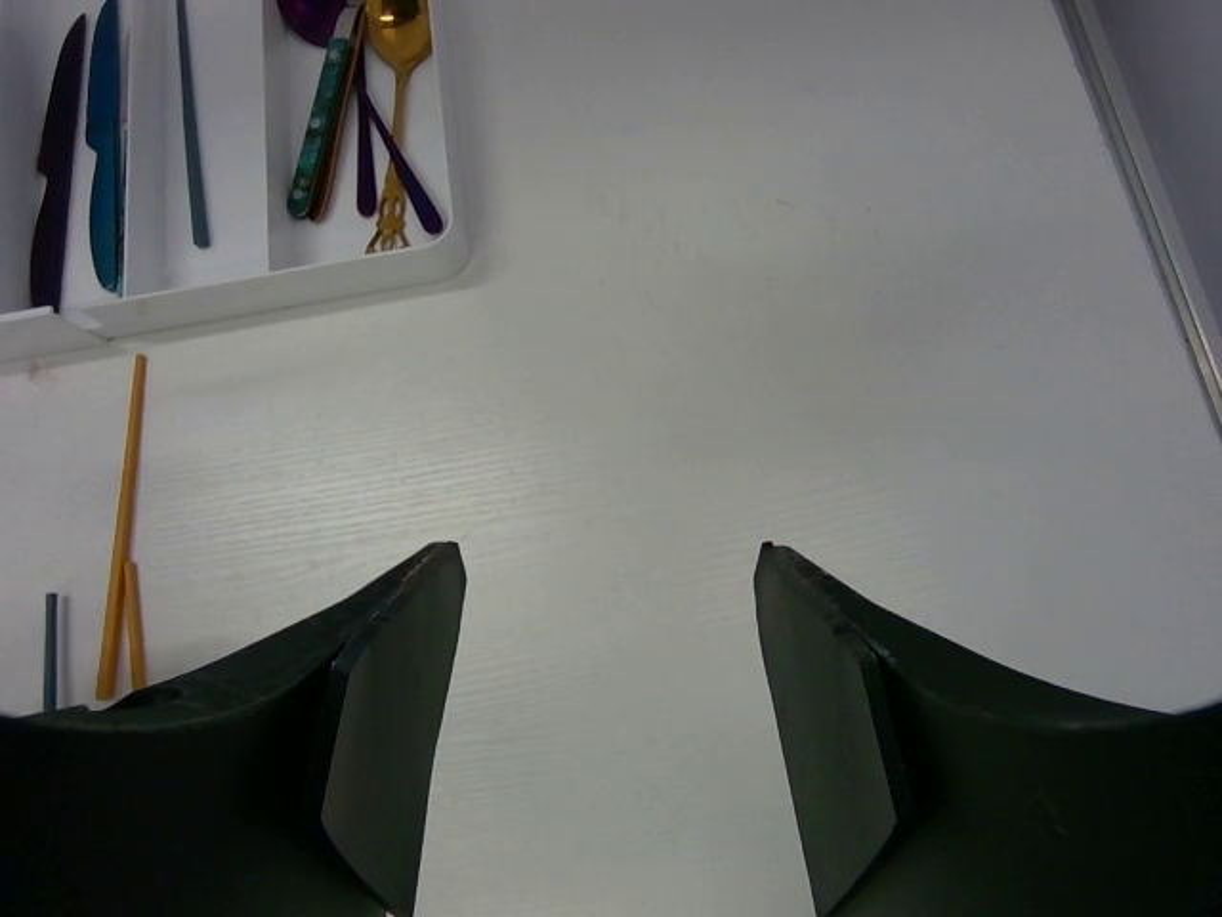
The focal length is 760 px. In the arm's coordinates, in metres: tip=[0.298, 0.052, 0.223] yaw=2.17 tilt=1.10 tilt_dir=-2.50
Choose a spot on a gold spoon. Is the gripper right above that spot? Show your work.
Gold spoon: at (401, 37)
Spot straight below the gripper: (649, 611)
Error right in the image ≈ -0.139 m
Error up in the image ≈ 0.331 m
Image right, in the arm's axes = (cos(yaw), sin(yaw)) = (cos(2.17), sin(2.17)) = (-0.564, 0.826)
Image up, in the arm's axes = (-sin(yaw), cos(yaw)) = (-0.826, -0.564)
Move = error right · image right + error up · image up = -0.139 · (-0.564, 0.826) + 0.331 · (-0.826, -0.564) = (-0.195, -0.301) m
New position = tip + move = (0.298, 0.052) + (-0.195, -0.301) = (0.103, -0.249) m
Length of the move = √((-0.195)² + (-0.301)²) = 0.359 m
Lined up (within 0.02 m)? 0.359 ≥ 0.02, so no
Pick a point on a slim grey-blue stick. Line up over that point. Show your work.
Slim grey-blue stick: at (201, 234)
Spot straight below the gripper: (649, 611)
Error right in the image ≈ -0.256 m
Error up in the image ≈ 0.216 m
Image right, in the arm's axes = (cos(yaw), sin(yaw)) = (cos(2.17), sin(2.17)) = (-0.564, 0.826)
Image up, in the arm's axes = (-sin(yaw), cos(yaw)) = (-0.826, -0.564)
Move = error right · image right + error up · image up = -0.256 · (-0.564, 0.826) + 0.216 · (-0.826, -0.564) = (-0.034, -0.333) m
New position = tip + move = (0.298, 0.052) + (-0.034, -0.333) = (0.264, -0.281) m
Length of the move = √((-0.034)² + (-0.333)²) = 0.335 m
Already lined up (within 0.02 m)? 0.335 ≥ 0.02, so no
